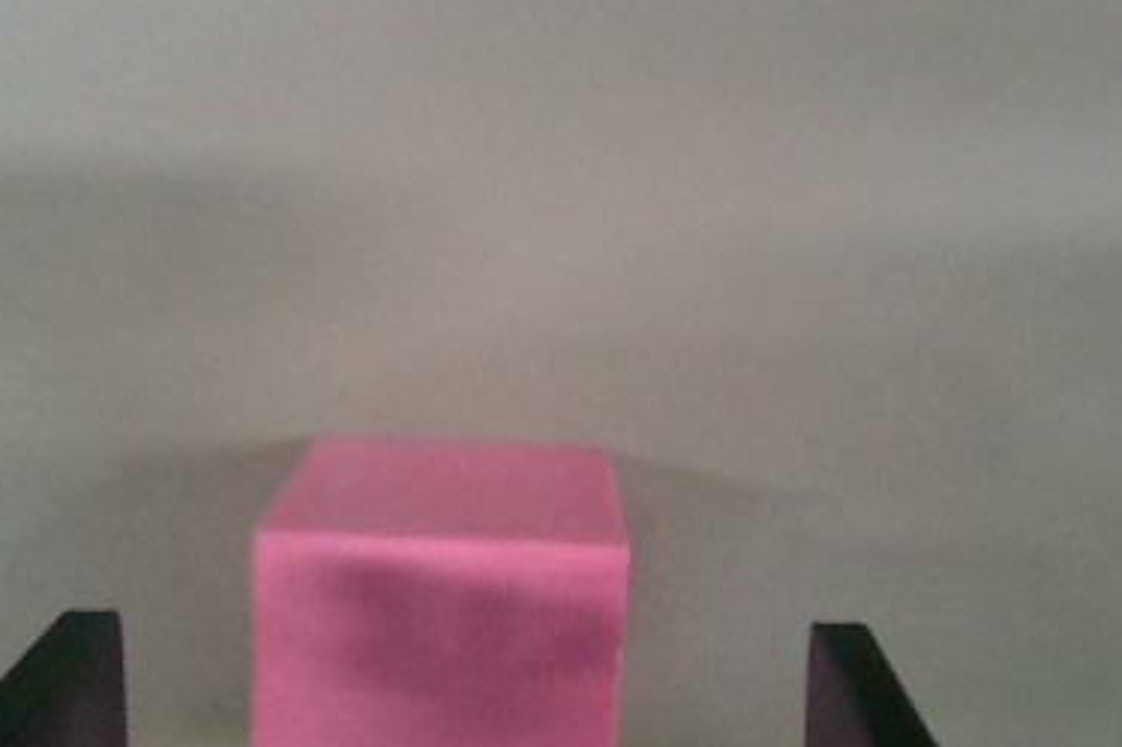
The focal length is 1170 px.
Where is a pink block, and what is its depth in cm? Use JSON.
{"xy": [433, 580], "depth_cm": 17.9}
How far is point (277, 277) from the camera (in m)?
0.231
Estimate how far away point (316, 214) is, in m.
0.228
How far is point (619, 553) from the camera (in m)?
0.180
